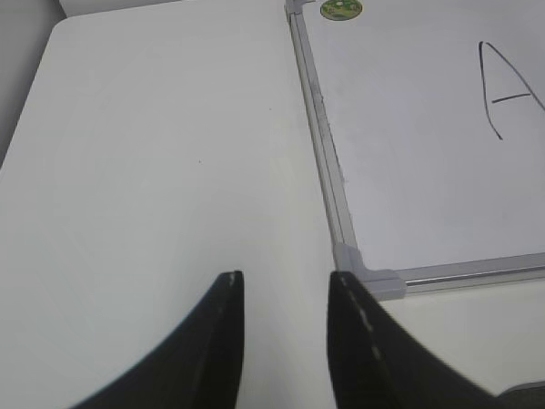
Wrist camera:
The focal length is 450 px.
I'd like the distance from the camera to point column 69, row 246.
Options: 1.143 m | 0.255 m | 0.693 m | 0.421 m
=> 0.421 m
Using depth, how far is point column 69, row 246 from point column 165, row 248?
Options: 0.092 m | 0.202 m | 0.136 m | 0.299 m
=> 0.092 m
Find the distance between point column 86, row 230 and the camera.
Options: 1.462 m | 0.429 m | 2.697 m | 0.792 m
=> 0.429 m
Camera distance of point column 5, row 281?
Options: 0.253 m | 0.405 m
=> 0.405 m
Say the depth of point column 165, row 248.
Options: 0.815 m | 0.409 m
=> 0.409 m
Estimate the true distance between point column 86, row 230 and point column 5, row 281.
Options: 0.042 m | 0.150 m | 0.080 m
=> 0.080 m
